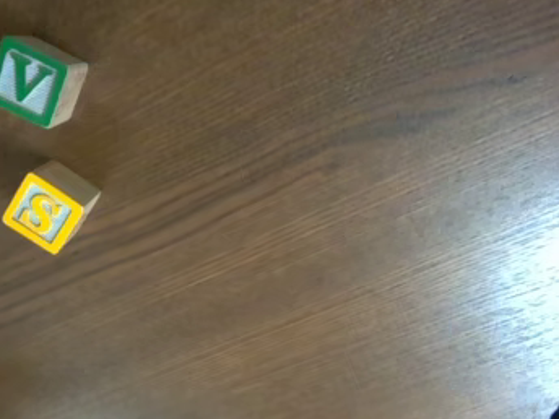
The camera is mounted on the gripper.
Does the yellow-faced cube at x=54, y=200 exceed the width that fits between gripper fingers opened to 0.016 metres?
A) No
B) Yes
B) Yes
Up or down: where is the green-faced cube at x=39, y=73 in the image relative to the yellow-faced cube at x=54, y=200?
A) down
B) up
B) up
